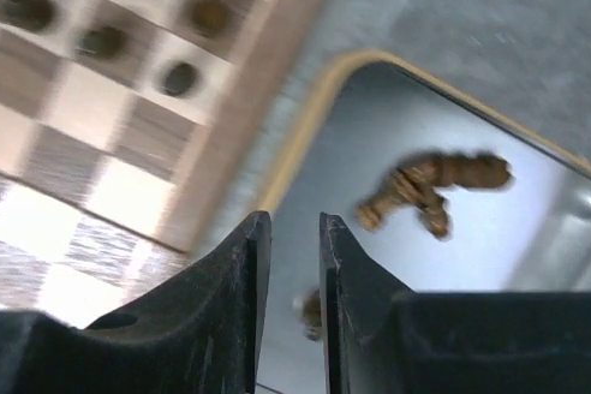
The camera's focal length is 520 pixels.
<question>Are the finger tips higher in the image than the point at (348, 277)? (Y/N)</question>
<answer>Y.</answer>
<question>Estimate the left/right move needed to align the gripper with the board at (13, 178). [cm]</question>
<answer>Probably 12.7 cm left.</answer>
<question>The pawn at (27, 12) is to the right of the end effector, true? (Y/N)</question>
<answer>N</answer>
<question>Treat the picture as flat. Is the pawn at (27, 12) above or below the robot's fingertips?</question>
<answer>The pawn at (27, 12) appears above the robot's fingertips in the picture.</answer>
